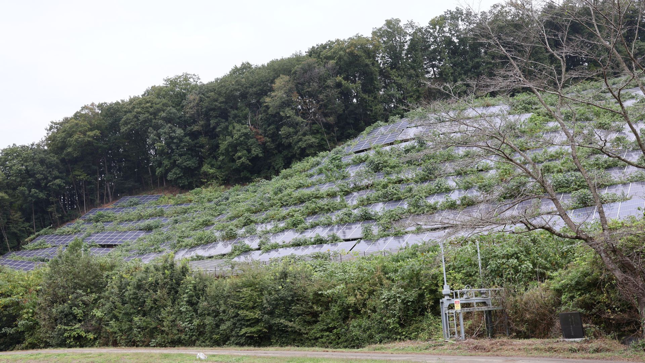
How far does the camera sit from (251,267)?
21.1m

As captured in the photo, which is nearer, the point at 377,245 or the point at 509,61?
the point at 509,61

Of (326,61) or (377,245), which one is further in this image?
(326,61)

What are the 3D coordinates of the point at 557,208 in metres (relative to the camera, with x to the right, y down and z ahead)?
(6.13, 0.71, 12.35)

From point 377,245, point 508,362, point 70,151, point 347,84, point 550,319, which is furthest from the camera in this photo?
point 70,151

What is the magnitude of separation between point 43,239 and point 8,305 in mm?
26265

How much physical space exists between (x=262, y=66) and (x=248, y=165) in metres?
15.0

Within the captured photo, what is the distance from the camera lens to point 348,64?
5247 cm

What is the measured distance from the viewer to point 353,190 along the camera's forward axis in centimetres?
3347

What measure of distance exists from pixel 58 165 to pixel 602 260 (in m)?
62.6

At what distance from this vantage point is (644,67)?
40.9 ft

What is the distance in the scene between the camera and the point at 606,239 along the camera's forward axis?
11.4 metres

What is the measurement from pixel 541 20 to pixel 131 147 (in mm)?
59323

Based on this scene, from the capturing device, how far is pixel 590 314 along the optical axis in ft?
44.6

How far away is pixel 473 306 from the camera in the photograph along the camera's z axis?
1501cm

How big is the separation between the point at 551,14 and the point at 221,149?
44145 mm

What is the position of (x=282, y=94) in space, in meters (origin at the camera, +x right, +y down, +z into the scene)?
(-4.31, -9.37, 51.22)

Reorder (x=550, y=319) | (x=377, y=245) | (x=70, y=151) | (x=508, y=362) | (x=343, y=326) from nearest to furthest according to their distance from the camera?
(x=508, y=362) → (x=550, y=319) → (x=343, y=326) → (x=377, y=245) → (x=70, y=151)

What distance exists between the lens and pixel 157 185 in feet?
207

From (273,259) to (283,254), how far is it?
1.62 metres

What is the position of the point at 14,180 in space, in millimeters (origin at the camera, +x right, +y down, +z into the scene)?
(-37564, -103, 57781)

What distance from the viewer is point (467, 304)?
15.5m

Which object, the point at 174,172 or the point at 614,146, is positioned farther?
the point at 174,172
